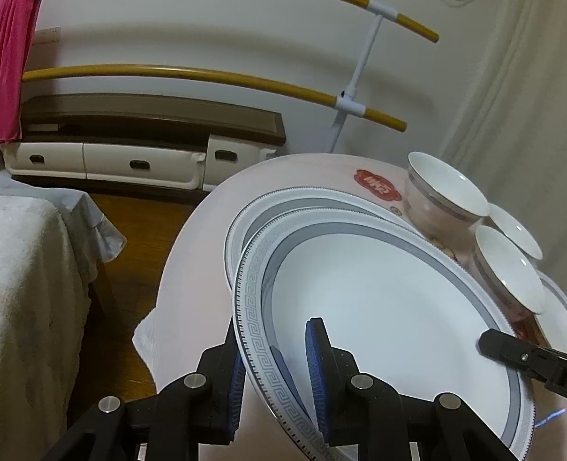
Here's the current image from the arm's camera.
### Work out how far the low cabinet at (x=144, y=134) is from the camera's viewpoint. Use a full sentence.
The camera sees the low cabinet at (x=144, y=134) at a depth of 113.2 centimetres.

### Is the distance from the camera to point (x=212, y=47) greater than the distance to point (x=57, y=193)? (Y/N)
Y.

